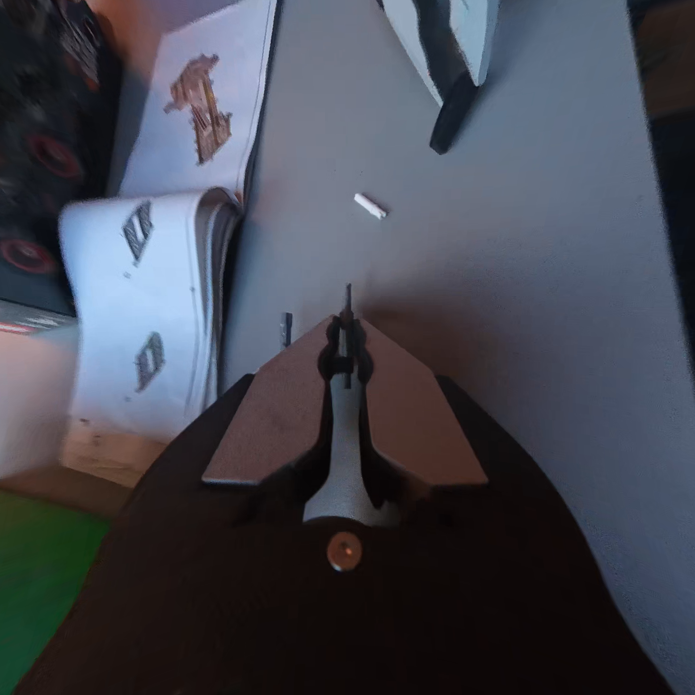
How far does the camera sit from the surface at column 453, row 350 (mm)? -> 146 millimetres.
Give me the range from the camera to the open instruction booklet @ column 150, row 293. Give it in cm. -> 19.1 centimetres.
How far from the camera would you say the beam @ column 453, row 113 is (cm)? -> 15.6 centimetres.
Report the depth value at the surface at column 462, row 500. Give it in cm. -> 6.2 centimetres.
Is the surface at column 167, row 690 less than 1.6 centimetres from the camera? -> No.
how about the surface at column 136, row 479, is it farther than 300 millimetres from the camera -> No.
